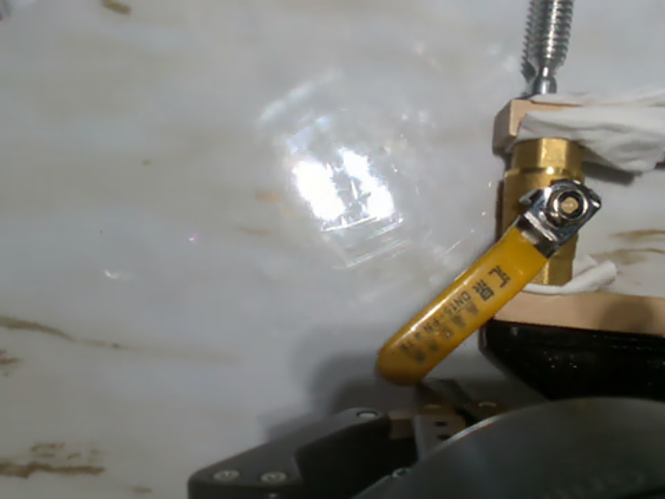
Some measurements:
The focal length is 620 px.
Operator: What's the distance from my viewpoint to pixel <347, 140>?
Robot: roughly 273 millimetres
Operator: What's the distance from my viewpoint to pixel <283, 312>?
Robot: roughly 272 millimetres
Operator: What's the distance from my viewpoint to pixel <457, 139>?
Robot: roughly 272 millimetres
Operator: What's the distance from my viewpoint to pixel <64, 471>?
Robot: roughly 273 millimetres
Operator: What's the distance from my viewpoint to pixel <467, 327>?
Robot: roughly 218 millimetres
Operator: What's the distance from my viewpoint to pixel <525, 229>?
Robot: roughly 230 millimetres
